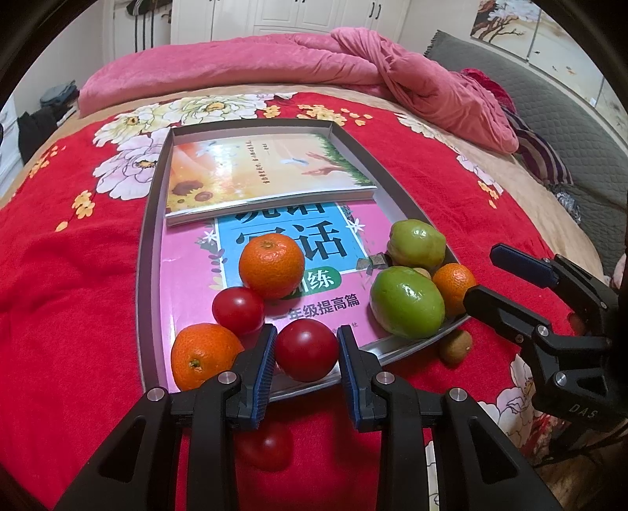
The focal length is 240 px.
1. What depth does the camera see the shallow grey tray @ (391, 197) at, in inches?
Looks like 9.2 inches.
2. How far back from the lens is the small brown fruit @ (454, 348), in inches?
I'd say 5.7 inches.
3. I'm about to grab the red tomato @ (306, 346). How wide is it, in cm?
2.9 centimetres wide.
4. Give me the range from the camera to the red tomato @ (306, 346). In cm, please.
The red tomato @ (306, 346) sits about 10.2 centimetres away.
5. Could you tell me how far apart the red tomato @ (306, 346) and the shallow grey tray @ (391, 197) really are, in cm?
19.0 centimetres
